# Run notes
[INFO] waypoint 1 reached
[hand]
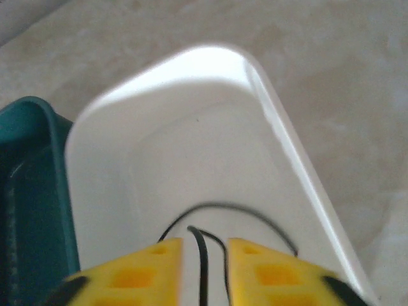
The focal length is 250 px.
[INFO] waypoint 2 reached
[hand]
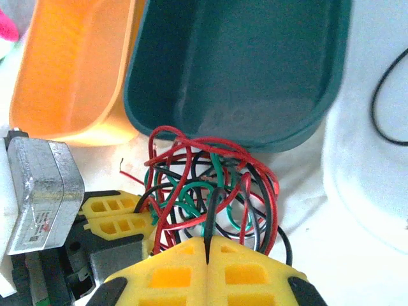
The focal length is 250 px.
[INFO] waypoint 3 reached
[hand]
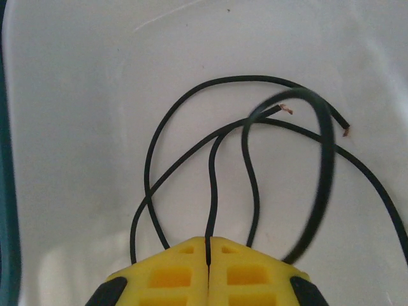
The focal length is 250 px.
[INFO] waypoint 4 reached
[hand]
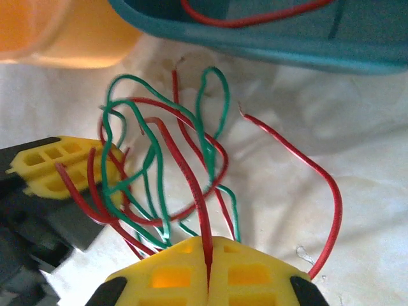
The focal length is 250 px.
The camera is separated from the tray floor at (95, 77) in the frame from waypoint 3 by 0.15 metres.
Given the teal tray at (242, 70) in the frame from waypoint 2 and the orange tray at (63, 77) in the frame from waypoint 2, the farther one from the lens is the orange tray.
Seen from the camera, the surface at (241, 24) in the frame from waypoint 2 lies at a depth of 0.25 metres.
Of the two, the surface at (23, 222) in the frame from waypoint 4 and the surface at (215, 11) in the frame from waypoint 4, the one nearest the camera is the surface at (23, 222) in the frame from waypoint 4.
